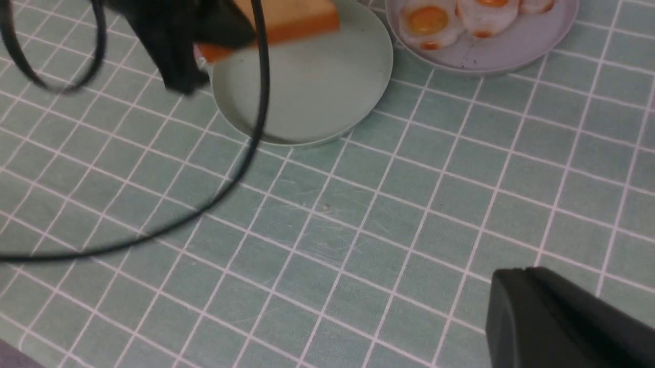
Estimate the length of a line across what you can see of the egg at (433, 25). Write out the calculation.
True size ≈ 6.2 cm
Edges: (401, 25), (462, 25)
Size in the image = 462 − 401 = 61 px
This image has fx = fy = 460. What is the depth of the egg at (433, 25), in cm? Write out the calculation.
Distance = focal length × true size ÷ size in the image = 460 × 6.2 ÷ 61 = 46.8 cm
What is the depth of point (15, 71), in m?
0.586
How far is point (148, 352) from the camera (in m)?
0.406
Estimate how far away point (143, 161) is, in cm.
49.0
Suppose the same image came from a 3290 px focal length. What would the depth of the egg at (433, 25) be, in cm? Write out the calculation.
Distance = focal length × true size ÷ size in the image = 3290 × 6.2 ÷ 61 = 334.4 cm
